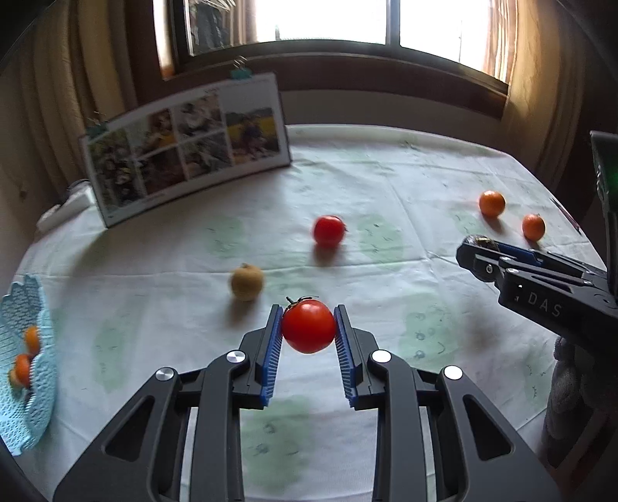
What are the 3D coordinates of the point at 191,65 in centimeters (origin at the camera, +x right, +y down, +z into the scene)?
(-37.8, -61.7, 52.8)

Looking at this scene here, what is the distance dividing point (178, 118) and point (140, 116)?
0.055 meters

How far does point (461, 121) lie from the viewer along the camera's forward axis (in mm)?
584

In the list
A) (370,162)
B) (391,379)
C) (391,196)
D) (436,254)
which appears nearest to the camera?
(391,379)

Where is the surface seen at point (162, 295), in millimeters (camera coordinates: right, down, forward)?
(-126, 38, 179)

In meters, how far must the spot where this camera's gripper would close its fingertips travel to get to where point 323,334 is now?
0.029

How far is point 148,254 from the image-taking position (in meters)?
0.214

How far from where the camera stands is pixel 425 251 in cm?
20.6

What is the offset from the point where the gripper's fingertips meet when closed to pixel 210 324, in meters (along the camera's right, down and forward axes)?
(-0.072, 0.019, 0.032)

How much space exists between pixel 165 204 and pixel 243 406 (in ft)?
0.982

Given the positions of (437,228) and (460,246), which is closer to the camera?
(460,246)

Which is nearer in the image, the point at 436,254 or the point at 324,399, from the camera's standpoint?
the point at 324,399

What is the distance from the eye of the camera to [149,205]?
0.269 meters

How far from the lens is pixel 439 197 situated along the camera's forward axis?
26.7 cm

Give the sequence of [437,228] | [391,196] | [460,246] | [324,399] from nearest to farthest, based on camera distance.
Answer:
[324,399] < [460,246] < [437,228] < [391,196]

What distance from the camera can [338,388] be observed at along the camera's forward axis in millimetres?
130

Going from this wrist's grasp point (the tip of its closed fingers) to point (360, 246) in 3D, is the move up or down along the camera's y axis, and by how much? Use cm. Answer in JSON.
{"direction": "up", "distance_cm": 4.1}

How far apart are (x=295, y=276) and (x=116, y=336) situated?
0.562 feet

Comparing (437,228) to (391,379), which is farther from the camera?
(437,228)

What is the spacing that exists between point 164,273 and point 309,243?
0.142m

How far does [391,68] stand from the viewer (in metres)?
0.503

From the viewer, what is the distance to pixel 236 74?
0.776ft

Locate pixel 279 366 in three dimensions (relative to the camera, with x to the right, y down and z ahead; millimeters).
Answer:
(-17, 74, 142)

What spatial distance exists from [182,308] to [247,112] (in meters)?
0.252

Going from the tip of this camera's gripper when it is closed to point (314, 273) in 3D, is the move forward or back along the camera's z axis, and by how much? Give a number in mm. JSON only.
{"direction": "forward", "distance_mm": 63}

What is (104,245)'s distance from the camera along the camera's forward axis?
22.9cm
